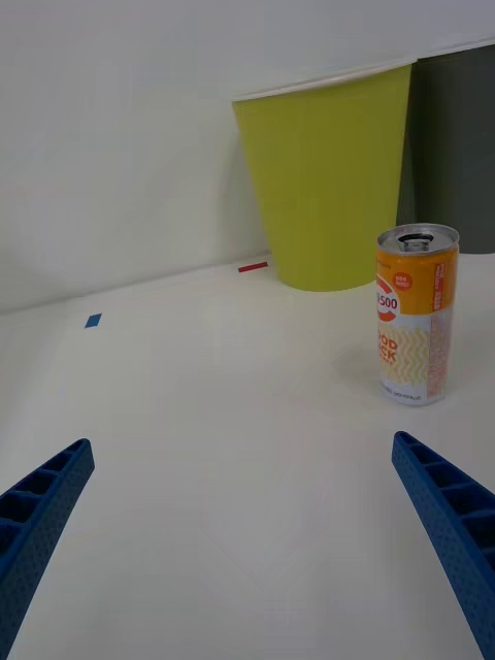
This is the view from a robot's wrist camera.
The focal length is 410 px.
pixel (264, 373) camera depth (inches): 15.5
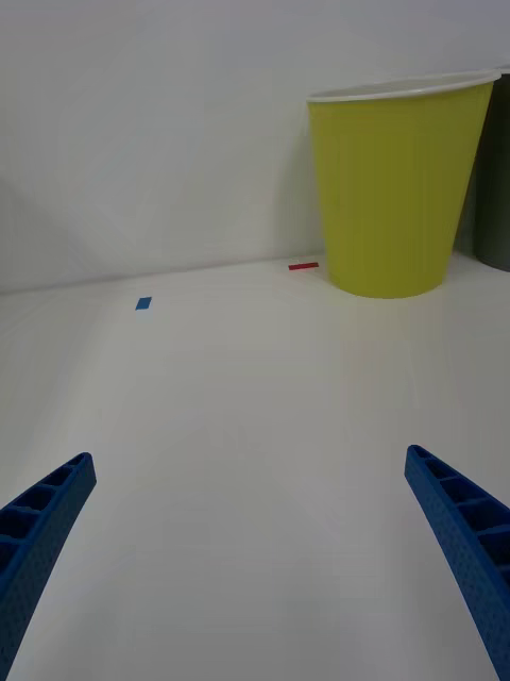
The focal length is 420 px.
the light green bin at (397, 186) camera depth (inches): 17.5
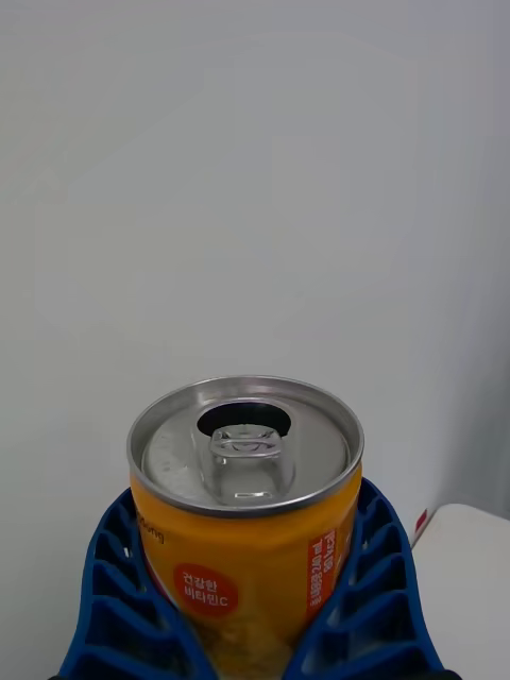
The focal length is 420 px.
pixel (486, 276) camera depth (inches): 24.9
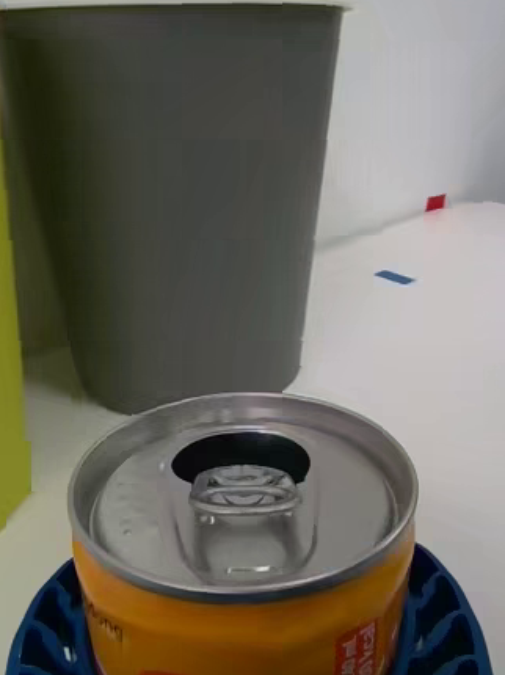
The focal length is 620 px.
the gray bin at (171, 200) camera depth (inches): 12.2
